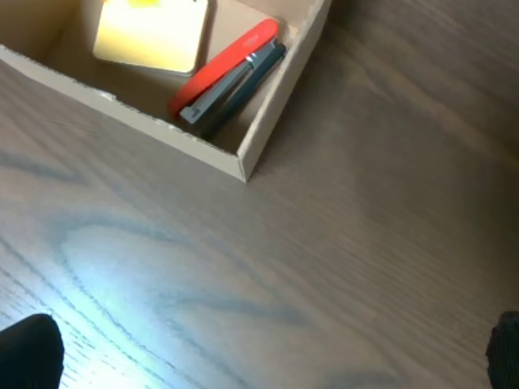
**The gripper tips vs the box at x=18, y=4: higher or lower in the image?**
Lower

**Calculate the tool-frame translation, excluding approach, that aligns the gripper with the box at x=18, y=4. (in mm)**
170 millimeters to the left / 60 millimeters up

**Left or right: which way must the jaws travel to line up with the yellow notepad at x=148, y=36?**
Left

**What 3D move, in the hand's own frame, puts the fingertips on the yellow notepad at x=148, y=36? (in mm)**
95 millimeters to the left / 36 millimeters up / 281 millimeters forward

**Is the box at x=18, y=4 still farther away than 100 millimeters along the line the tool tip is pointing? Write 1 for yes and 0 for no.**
1

